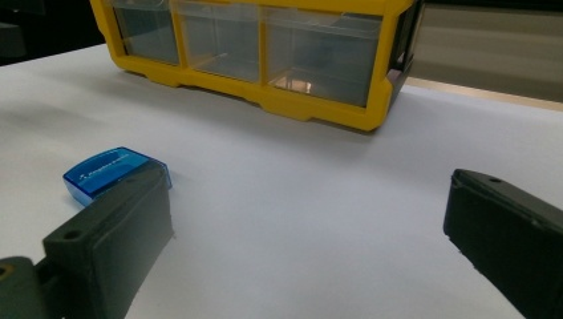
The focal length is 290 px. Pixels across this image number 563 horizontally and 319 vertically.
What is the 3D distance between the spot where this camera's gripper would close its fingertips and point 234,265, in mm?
83

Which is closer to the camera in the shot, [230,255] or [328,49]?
[230,255]

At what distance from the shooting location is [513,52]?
659mm

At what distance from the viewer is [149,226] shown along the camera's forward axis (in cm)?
7.7

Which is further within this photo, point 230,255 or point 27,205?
point 27,205

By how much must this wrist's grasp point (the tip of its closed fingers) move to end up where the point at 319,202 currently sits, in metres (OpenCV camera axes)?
(0.019, 0.025, 0.094)

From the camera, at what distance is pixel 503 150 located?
0.262 m

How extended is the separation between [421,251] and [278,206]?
0.094 meters

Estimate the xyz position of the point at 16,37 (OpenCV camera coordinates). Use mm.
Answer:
(-200, -92, 217)

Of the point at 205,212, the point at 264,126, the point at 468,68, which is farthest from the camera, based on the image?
the point at 468,68

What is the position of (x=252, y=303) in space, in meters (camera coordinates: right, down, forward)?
(-0.014, 0.074, 0.147)

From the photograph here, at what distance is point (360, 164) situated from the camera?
0.245m

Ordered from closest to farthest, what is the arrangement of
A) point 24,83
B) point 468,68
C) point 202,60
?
point 202,60
point 24,83
point 468,68

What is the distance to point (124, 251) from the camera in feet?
0.216

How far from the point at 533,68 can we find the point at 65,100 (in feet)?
2.957

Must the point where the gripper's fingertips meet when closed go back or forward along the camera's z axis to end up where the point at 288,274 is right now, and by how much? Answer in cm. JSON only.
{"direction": "forward", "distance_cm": 4.8}

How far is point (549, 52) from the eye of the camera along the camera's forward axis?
633 mm

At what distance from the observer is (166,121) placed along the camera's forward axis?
30.2 cm

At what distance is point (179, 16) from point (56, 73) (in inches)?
9.05

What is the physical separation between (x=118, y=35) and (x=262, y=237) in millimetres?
378

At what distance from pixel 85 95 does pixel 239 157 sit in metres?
0.243

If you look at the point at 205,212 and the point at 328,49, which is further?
the point at 328,49

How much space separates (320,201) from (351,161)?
5.8 cm

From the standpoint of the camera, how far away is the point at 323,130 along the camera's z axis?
288mm

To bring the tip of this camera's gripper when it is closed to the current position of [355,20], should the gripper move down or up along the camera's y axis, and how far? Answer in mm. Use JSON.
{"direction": "up", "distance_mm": 121}

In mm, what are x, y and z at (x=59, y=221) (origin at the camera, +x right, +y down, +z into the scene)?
(-147, 41, 190)

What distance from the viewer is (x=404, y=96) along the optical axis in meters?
0.356
